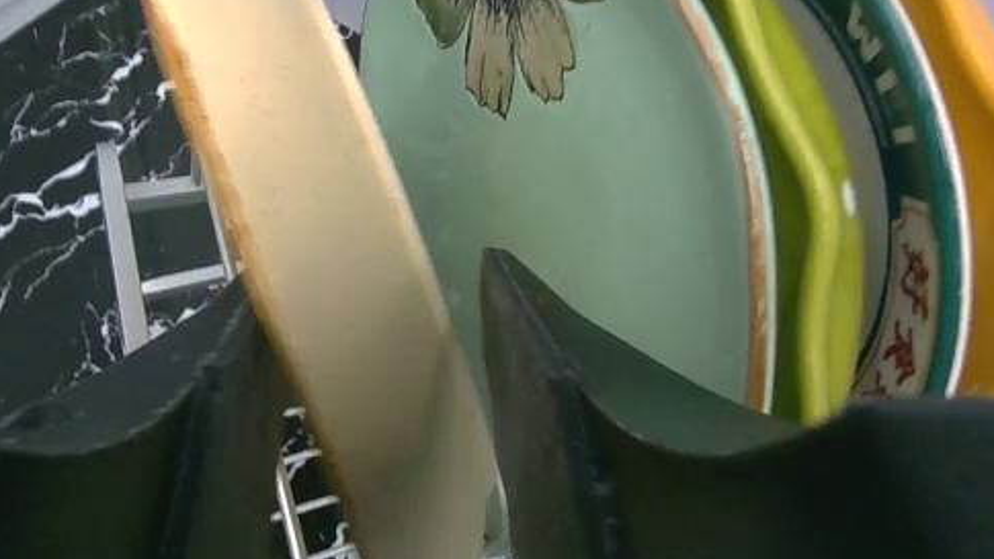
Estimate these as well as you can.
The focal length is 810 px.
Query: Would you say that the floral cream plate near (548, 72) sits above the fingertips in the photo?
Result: yes
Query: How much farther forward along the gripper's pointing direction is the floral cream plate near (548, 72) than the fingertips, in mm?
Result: 66 mm
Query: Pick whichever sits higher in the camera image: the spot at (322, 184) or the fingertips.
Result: the spot at (322, 184)
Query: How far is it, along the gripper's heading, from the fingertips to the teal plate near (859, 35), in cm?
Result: 4 cm
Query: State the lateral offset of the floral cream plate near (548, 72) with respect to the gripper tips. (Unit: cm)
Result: 4 cm right
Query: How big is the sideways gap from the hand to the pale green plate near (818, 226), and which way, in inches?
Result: 3 in right
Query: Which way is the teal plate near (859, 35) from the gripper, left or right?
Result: right
